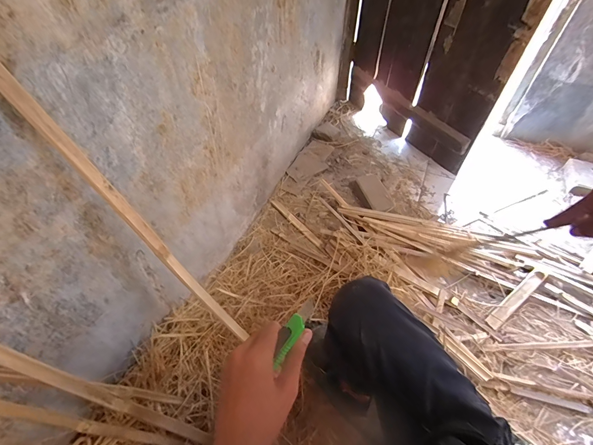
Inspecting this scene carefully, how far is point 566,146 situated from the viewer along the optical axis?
1.589m

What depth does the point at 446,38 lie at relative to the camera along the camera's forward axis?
1239mm

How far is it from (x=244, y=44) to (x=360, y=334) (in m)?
0.773

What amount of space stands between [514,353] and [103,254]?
1136 mm

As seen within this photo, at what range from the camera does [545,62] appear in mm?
1354

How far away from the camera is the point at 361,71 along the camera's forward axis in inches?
64.89

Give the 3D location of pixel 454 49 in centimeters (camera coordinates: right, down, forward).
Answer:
(61.4, -67.4, 123.1)

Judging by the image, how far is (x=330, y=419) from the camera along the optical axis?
32.36 inches

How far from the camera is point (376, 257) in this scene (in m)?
1.070

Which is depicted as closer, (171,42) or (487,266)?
(171,42)

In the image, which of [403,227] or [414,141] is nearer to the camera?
[403,227]

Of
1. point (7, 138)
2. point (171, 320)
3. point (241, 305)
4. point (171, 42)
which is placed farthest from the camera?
point (241, 305)

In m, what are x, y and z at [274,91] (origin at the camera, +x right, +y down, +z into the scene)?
(-0.076, -0.448, 1.086)

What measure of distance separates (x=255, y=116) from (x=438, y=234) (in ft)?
2.607

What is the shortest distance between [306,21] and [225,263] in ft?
2.994

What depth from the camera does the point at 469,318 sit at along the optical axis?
1.019 metres

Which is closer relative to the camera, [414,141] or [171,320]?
[171,320]

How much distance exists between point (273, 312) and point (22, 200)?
2.265 ft

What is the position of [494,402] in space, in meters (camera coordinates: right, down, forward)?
(0.540, 0.491, 0.864)

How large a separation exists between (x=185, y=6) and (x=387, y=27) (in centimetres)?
113.2

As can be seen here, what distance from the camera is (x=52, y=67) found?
44.2 cm

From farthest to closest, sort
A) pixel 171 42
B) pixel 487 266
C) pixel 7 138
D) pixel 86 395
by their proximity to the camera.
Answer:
pixel 487 266, pixel 171 42, pixel 86 395, pixel 7 138

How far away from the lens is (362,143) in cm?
157.3
